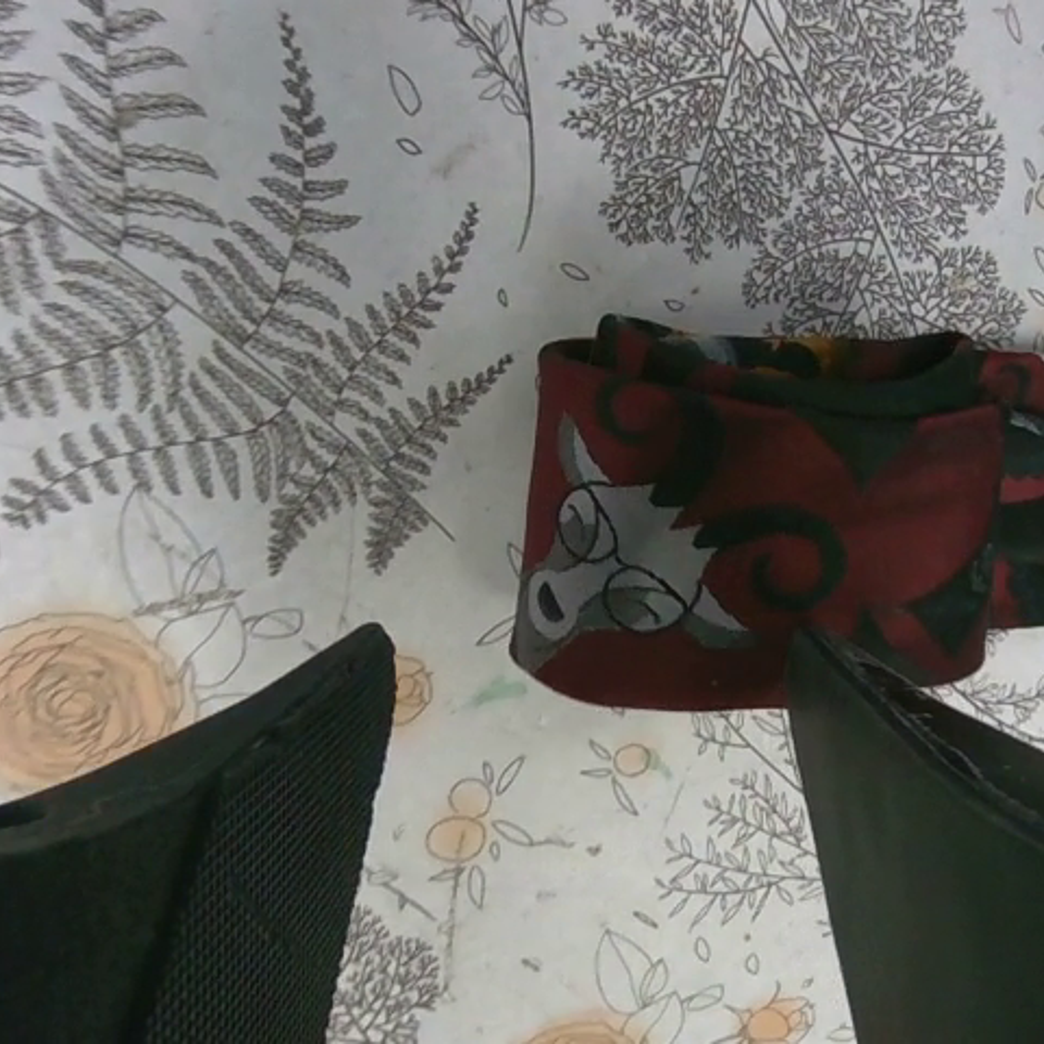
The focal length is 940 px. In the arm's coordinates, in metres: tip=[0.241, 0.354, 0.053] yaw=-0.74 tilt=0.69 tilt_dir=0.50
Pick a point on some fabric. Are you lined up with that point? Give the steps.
Fabric: at (916, 490)
Spot straight below the gripper: (590, 647)
Gap right in the picture ≈ 0.049 m
Gap up in the picture ≈ 0.025 m
Picture right, in the arm's axes = (cos(yaw), sin(yaw)) = (cos(-0.74), sin(-0.74)) = (0.738, -0.674)
Picture up, in the arm's axes = (-sin(yaw), cos(yaw)) = (0.674, 0.738)
Move = gap right × picture right + gap up × picture up = 0.049 × (0.738, -0.674) + 0.025 × (0.674, 0.738) = (0.053, -0.015) m
New position = tip + move = (0.241, 0.354) + (0.053, -0.015) = (0.294, 0.339) m
Distance to move = √(0.053² + (-0.015)²) = 0.055 m
Lined up (within 0.02 m)? 0.055 ≥ 0.02, so no
